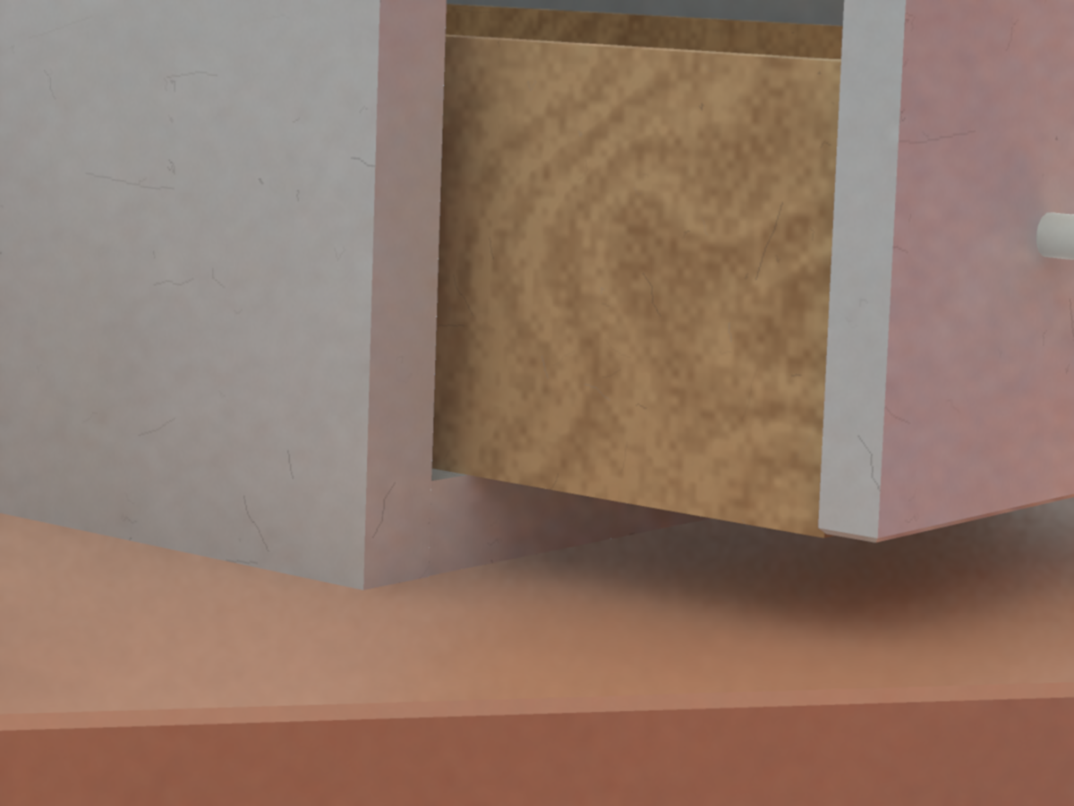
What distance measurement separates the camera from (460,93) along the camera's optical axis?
582 mm

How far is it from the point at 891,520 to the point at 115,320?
161 millimetres

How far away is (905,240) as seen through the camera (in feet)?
1.725

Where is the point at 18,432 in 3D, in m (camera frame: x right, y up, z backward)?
(-0.102, -0.006, -0.625)

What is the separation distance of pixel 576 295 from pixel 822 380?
0.054 metres

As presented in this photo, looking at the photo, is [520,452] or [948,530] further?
[948,530]

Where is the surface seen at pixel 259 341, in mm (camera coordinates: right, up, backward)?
(-51, 11, -580)

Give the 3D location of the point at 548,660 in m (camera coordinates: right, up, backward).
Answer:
(0.002, -0.042, -0.520)

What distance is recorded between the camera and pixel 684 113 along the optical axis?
550 millimetres

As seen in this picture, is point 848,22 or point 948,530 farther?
point 948,530

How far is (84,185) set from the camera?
60.6 cm

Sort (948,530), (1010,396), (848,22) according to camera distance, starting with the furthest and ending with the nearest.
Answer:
(948,530), (1010,396), (848,22)

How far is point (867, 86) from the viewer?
0.523 meters

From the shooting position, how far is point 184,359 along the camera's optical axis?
0.593 metres

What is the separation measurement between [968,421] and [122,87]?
6.78 inches

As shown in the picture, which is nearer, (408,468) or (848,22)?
(848,22)

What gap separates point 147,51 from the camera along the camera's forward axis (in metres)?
0.592

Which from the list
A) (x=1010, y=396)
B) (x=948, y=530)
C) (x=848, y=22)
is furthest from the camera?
(x=948, y=530)

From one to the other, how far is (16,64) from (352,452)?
0.365 ft

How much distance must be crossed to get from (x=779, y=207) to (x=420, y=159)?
0.227ft

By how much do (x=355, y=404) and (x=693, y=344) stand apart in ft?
0.203

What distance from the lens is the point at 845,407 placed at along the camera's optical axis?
532 millimetres

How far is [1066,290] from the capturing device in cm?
57.0
